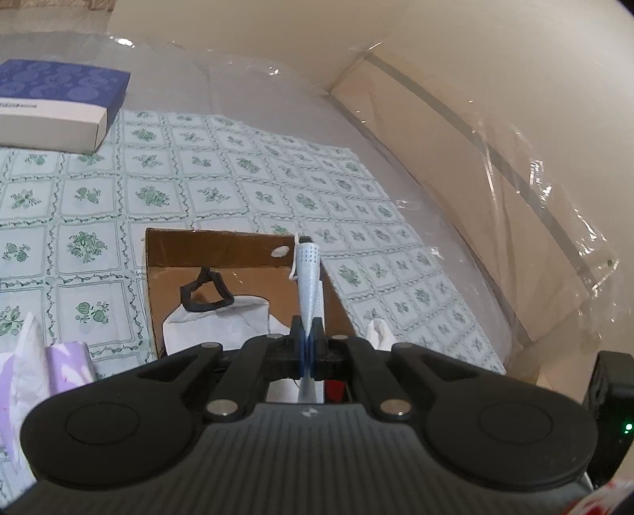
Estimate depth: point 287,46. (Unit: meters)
1.154
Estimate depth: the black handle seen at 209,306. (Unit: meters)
0.271
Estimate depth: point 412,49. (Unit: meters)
1.167
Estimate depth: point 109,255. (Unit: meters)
0.285
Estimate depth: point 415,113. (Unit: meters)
1.157
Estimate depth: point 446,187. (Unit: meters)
1.069
